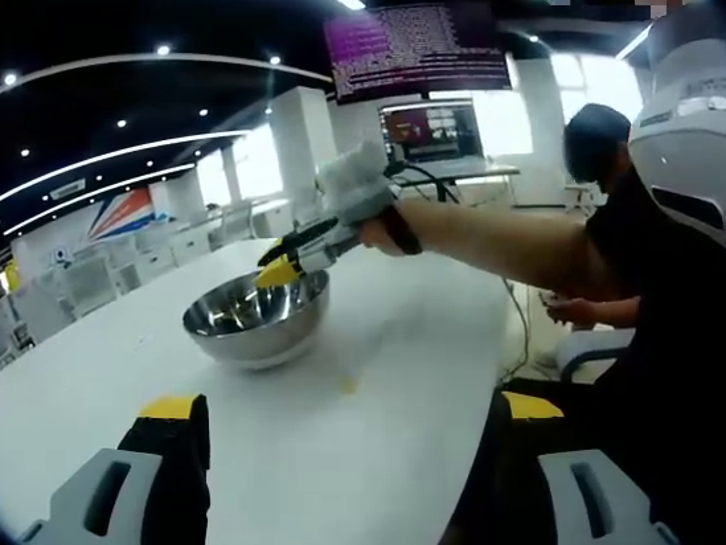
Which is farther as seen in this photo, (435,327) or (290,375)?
(435,327)

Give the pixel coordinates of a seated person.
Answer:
(659, 312)

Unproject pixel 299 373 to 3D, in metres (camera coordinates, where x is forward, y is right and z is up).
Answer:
(0.318, -0.076, -0.123)

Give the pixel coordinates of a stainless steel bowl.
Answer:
(254, 320)

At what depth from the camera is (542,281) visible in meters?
0.274

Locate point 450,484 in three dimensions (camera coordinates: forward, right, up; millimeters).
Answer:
(157, 66, -158)

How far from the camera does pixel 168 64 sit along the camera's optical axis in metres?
1.822

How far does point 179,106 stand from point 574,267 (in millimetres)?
4720

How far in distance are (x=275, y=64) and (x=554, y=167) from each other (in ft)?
14.434

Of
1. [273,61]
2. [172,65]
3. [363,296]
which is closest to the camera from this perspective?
[363,296]

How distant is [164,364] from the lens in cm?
35.6

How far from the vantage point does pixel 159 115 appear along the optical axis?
2913 mm

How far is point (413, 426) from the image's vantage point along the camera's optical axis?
22.0 cm

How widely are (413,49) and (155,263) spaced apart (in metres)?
2.391

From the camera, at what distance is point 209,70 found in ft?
7.825

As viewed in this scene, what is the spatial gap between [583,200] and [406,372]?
4.775 metres

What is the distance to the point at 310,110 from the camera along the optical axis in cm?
390.8

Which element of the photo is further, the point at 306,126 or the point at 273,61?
the point at 306,126

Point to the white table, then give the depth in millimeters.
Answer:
[427,326], 368 millimeters

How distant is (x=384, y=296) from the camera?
0.476 metres
